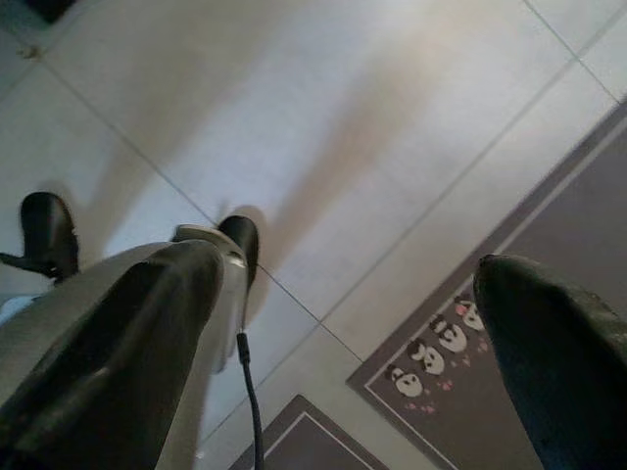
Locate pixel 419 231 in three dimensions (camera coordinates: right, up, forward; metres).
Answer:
(0.166, -0.001, 0.621)

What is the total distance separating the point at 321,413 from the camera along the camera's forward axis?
64.8 cm

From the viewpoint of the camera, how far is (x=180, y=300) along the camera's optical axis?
78mm

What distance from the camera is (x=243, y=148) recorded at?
600 millimetres

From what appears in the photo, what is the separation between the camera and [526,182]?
2.012ft

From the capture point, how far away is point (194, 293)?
0.282 ft

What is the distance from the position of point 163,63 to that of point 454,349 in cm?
63.0

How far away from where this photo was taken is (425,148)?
0.607 m

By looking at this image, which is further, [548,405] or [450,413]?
[450,413]

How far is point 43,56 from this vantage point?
57.6cm

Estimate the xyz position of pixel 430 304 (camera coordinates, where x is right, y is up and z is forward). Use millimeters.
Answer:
(186, -117, 633)

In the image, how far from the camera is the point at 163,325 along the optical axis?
7.0 centimetres

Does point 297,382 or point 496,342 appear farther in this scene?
point 297,382

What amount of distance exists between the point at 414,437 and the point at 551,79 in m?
0.603

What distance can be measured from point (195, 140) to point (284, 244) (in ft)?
0.679

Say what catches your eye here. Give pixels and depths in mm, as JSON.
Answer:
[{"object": "patterned mat", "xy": [570, 230], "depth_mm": 619}]

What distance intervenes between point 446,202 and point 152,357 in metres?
0.600
